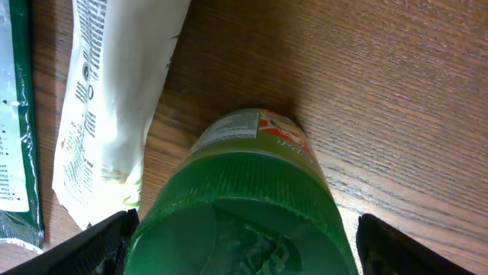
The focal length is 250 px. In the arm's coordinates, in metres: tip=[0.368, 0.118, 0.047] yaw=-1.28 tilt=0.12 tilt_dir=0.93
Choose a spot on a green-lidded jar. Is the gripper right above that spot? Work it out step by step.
Green-lidded jar: pixel (252, 190)
Spot straight below the gripper: (248, 165)
Gap right in the image ~ 0.005 m
Gap up in the image ~ 0.033 m (as if seen from straight overhead; perspective puts the point's pixel below the landing spot)
Image right, in the arm's axes = (cos(yaw), sin(yaw)) = (cos(-1.28), sin(-1.28)) = (0.287, -0.958)
Image up, in the arm's axes = (-sin(yaw), cos(yaw)) = (0.958, 0.287)
Move = gap right * image right + gap up * image up = 0.005 * (0.287, -0.958) + 0.033 * (0.958, 0.287) = (0.033, 0.005) m
New position = tip + move = (0.368, 0.118) + (0.033, 0.005) = (0.401, 0.123) m
Length of the move = sqrt(0.033**2 + 0.005**2) = 0.033 m
Lined up (within 0.02 m)? 0.033 >= 0.02, so no
